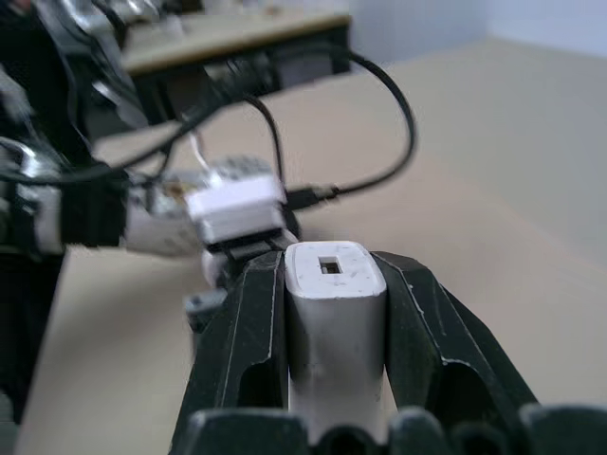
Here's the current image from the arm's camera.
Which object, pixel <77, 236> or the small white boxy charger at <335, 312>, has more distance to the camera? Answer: Pixel <77, 236>.
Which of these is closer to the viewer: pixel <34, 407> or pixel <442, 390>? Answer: Pixel <442, 390>.
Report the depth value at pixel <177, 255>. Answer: About 29 cm.
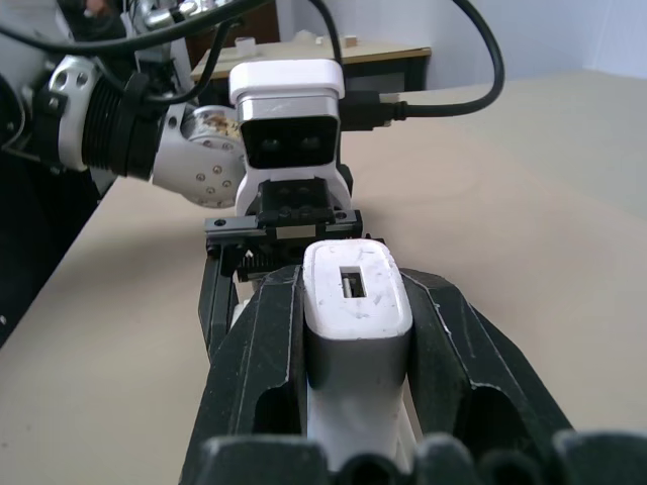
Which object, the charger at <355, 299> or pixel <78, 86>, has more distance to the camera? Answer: Pixel <78, 86>.
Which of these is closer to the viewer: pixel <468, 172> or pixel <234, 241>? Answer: Pixel <234, 241>.
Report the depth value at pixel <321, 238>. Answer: About 18 cm.
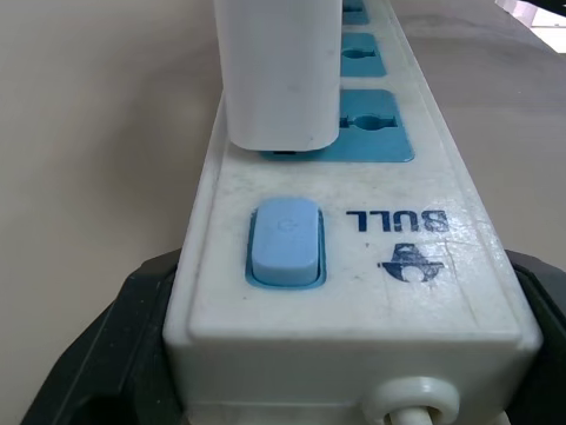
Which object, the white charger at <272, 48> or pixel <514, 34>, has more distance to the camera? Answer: Pixel <514, 34>.
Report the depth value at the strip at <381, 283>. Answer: About 7 cm.
